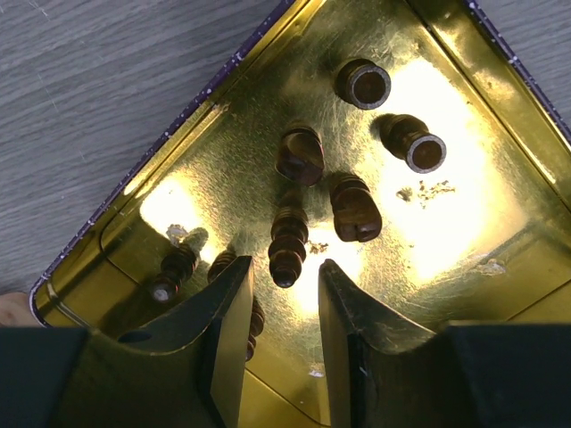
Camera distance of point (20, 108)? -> 16.4 centimetres
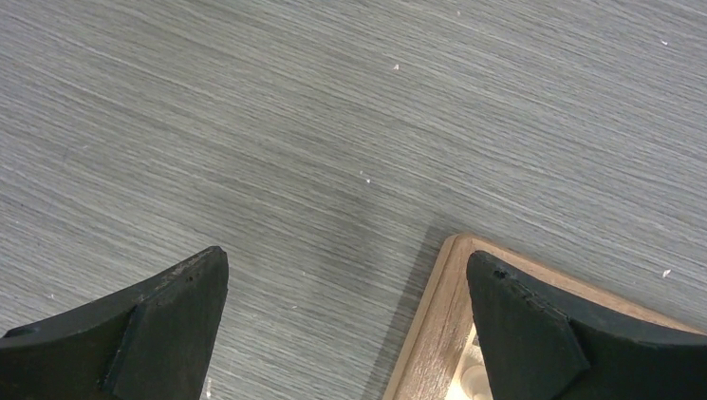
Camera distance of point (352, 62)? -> 24.8 centimetres
